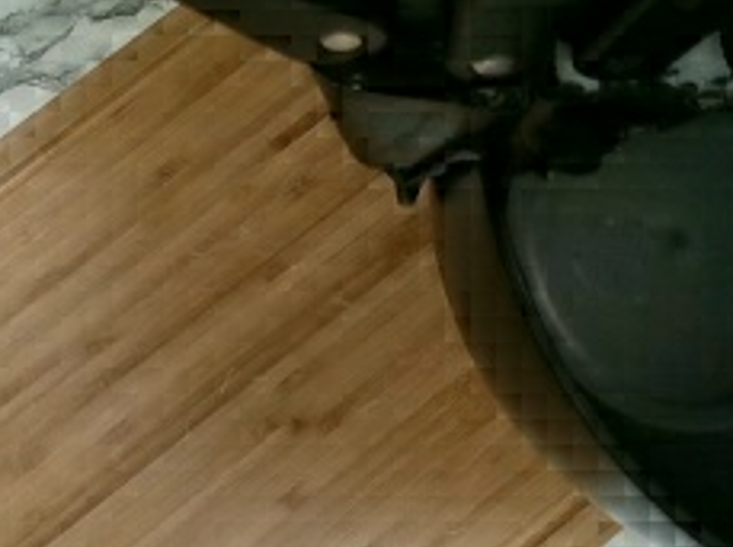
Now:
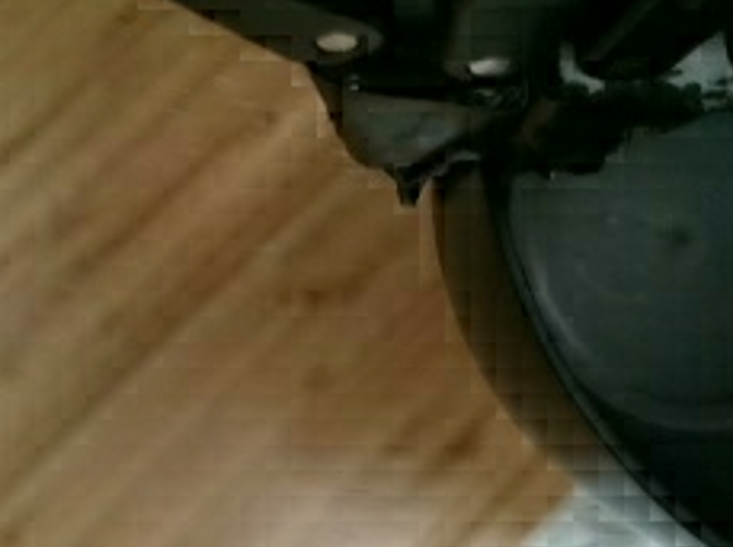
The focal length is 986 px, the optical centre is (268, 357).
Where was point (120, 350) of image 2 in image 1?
[123, 456]
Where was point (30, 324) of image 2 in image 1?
[50, 426]
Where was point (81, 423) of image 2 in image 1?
[82, 517]
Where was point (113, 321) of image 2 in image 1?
[120, 430]
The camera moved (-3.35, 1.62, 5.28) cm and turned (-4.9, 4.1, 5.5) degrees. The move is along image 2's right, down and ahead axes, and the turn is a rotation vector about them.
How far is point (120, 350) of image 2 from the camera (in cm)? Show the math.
In image 1: (123, 456)
Lens distortion: small
Corrected for the turn = (123, 456) rotated by (4.9, -4.1, -5.5) degrees = (57, 389)
Parallax in x = 57 − 120 = -63 px
Pixels from centre = 57 − 268 = -211 px
Depth = (focal length × move right − pixels from centre × move ahead) ÷ parallax = (986 × (-3.35) − (-211) × 5.28) ÷ (-63) = (-3303.1 − (-1114.08)) ÷ (-63) = -2189.02 ÷ (-63) = 34.7 cm
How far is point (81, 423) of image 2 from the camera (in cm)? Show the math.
In image 1: (82, 517)
Lens distortion: small
Corrected for the turn = (82, 517) rotated by (4.9, -4.1, -5.5) degrees = (23, 454)
Parallax in x = 23 − 81 = -58 px
Pixels from centre = 23 − 268 = -245 px
Depth = (focal length × move right − pixels from centre × move ahead) ÷ parallax = (986 × (-3.35) − (-245) × 5.28) ÷ (-58) = (-3303.1 − (-1293.6)) ÷ (-58) = -2009.5 ÷ (-58) = 34.6 cm
